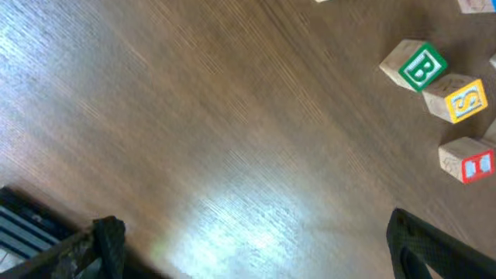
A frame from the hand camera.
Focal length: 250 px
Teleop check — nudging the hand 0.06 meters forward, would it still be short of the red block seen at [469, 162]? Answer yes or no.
Yes
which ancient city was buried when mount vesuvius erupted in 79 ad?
pompeii was buried by the eruption, along with nearby herculaneum.
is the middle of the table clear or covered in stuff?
the middle of the table is clear.
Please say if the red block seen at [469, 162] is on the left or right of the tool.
right
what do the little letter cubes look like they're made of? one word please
wood
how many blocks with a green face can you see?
just one
